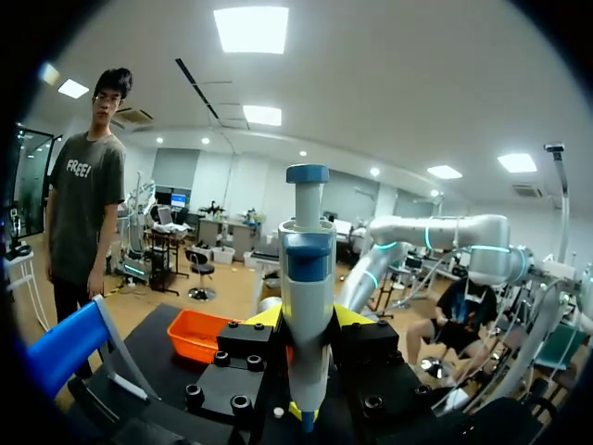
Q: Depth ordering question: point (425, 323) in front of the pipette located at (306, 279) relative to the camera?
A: No.
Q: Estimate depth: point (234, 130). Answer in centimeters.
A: 329.9 centimeters.
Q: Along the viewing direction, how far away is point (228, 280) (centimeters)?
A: 279.1 centimeters.
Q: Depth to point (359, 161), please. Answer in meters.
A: 4.092 meters.
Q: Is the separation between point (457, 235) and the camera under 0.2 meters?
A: No.
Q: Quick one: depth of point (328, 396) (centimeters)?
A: 38.7 centimeters.
